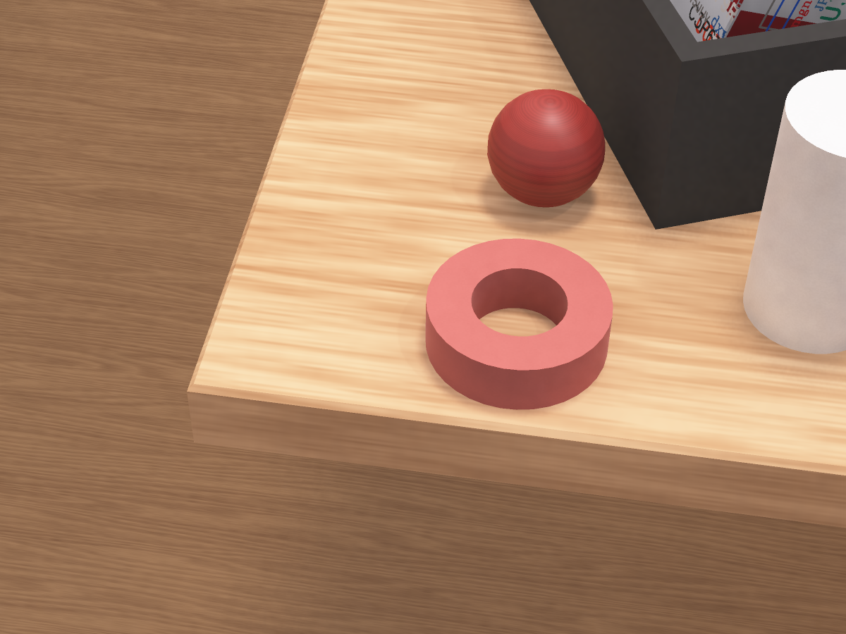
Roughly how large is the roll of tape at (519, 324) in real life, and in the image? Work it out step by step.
True size: about 6.0 cm
Edge pixels: (426, 322), (611, 326)
Size in pixels = sqrt((611 - 426)^2 + (326 - 322)^2) = 185 px
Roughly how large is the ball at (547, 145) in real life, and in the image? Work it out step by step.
True size: about 4.2 cm
Edge pixels: (504, 189), (587, 106)
Size in pixels = sqrt((587 - 504)^2 + (189 - 106)^2) = 117 px
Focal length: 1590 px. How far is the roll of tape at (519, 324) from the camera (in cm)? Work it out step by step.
Depth = focal length * true size / size in pixels = 1590 * 6.0 / 185 = 51.6 cm
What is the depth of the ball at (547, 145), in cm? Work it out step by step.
Depth = focal length * true size / size in pixels = 1590 * 4.2 / 117 = 57.1 cm
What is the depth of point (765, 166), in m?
0.571
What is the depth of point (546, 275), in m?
0.534
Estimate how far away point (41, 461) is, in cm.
132.0
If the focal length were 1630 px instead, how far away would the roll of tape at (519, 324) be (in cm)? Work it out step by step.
Depth = focal length * true size / size in pixels = 1630 * 6.0 / 185 = 52.9 cm
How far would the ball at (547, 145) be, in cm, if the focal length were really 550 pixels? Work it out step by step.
Depth = focal length * true size / size in pixels = 550 * 4.2 / 117 = 19.7 cm
